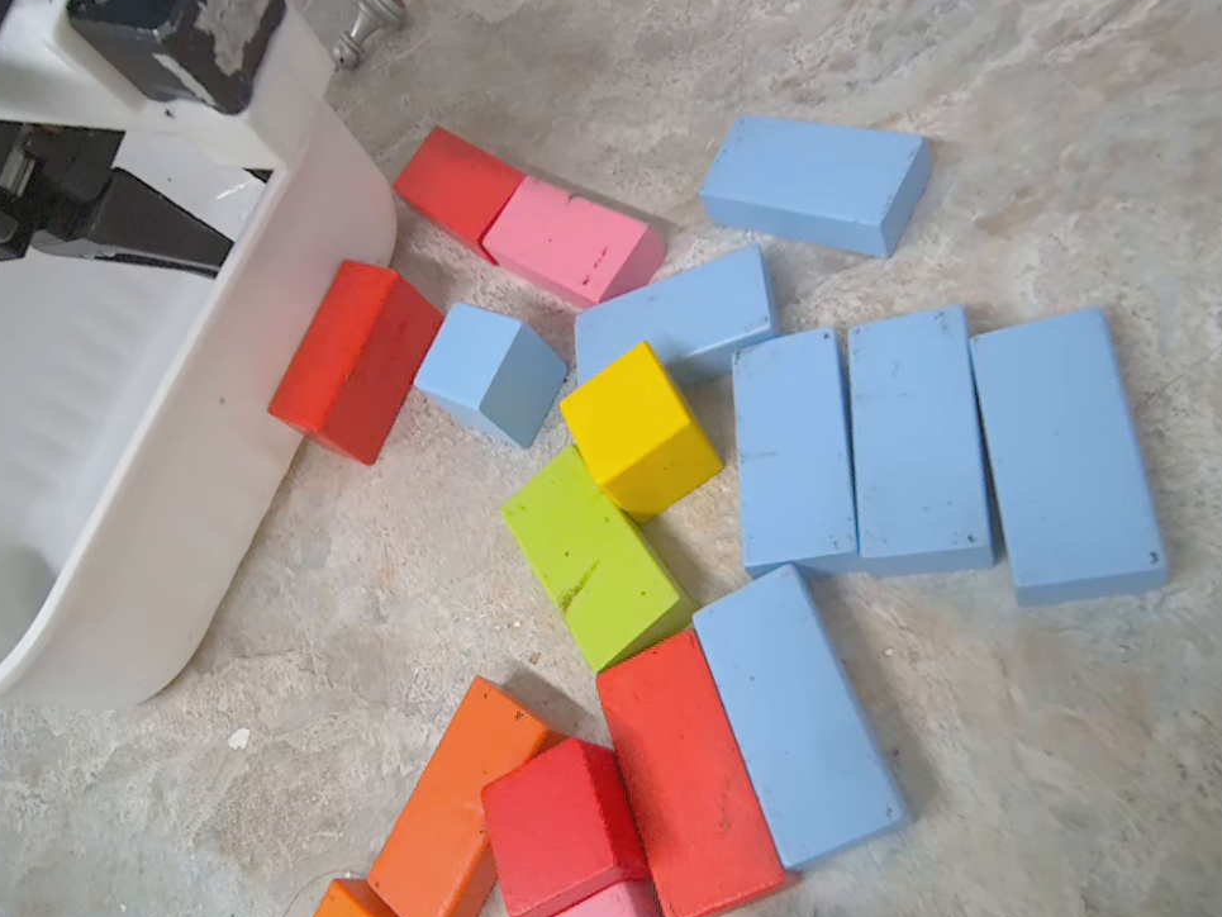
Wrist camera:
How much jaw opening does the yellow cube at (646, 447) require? 0.031 meters
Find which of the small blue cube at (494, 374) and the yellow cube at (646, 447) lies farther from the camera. The small blue cube
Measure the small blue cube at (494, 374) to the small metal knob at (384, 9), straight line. 0.230 meters
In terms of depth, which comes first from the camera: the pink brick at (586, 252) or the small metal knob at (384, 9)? The pink brick
